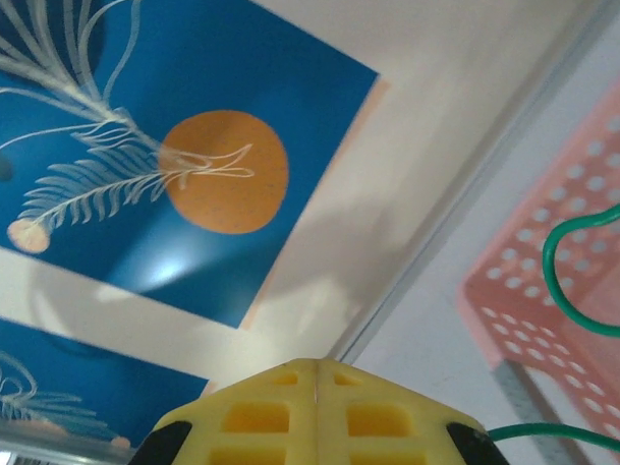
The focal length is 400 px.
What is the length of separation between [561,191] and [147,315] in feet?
1.810

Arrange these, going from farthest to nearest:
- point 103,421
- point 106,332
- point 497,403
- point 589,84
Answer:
point 103,421 > point 106,332 > point 589,84 > point 497,403

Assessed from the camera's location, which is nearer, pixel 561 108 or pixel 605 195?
pixel 605 195

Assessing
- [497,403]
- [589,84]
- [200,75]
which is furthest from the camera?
[200,75]

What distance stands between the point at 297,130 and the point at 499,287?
0.301 m

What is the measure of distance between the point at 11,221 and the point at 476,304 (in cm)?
55.4

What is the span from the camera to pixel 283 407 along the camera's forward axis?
0.070 meters

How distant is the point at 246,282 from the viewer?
57.1 cm

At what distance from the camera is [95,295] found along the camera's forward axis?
57.1 centimetres

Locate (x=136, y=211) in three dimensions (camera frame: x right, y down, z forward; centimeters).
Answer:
(-22.1, -2.7, 51.0)

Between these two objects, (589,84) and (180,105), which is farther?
(180,105)

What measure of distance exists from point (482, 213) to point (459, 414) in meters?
0.361

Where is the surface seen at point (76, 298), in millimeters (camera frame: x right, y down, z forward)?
(-335, 95, 572)

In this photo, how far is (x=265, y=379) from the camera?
7.8cm

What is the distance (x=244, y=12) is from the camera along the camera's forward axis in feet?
1.345

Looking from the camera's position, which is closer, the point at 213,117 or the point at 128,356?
the point at 213,117

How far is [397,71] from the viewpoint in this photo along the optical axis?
44.5 centimetres

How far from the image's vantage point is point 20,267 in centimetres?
54.3

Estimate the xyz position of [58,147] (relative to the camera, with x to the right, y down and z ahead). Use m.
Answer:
(-0.295, -0.100, 0.467)

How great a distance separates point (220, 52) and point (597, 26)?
1.206 ft

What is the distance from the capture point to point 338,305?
0.602 metres

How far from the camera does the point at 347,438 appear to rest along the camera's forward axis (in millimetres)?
60

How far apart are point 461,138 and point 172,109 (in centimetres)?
34.3
